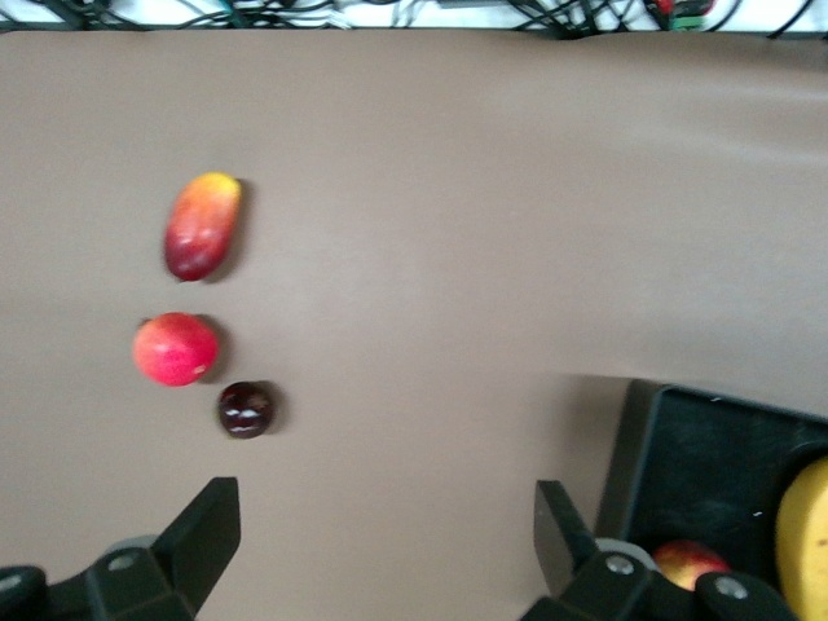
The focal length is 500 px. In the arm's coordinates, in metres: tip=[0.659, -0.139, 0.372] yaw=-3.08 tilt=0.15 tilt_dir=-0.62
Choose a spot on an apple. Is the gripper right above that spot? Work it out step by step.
Apple: at (682, 559)
Where the gripper would land: (450, 375)
Gap right in the picture ≈ 0.214 m
Gap up in the picture ≈ -0.168 m
Picture right, in the arm's axes = (cos(yaw), sin(yaw)) = (cos(-3.08), sin(-3.08)) = (-0.998, -0.062)
Picture up, in the arm's axes = (-sin(yaw), cos(yaw)) = (0.062, -0.998)
Move = gap right × picture right + gap up × picture up = 0.214 × (-0.998, -0.062) + (-0.168) × (0.062, -0.998) = (-0.224, 0.154) m
Target = tip + move = (0.659, -0.139) + (-0.224, 0.154) = (0.435, 0.015) m
Length of the move = √((-0.224)² + 0.154²) = 0.272 m
Lined up (within 0.02 m)? 0.272 ≥ 0.02, so no
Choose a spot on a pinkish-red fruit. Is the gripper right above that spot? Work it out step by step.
Pinkish-red fruit: at (174, 346)
Where the gripper would land: (450, 375)
Gap right in the picture ≈ -0.275 m
Gap up in the picture ≈ 0.039 m
Picture right, in the arm's axes = (cos(yaw), sin(yaw)) = (cos(-3.08), sin(-3.08)) = (-0.998, -0.062)
Picture up, in the arm's axes = (-sin(yaw), cos(yaw)) = (0.062, -0.998)
Move = gap right × picture right + gap up × picture up = -0.275 × (-0.998, -0.062) + 0.039 × (0.062, -0.998) = (0.277, -0.022) m
Target = tip + move = (0.659, -0.139) + (0.277, -0.022) = (0.936, -0.161) m
Length of the move = √(0.277² + (-0.022)²) = 0.278 m
Lined up (within 0.02 m)? 0.278 ≥ 0.02, so no
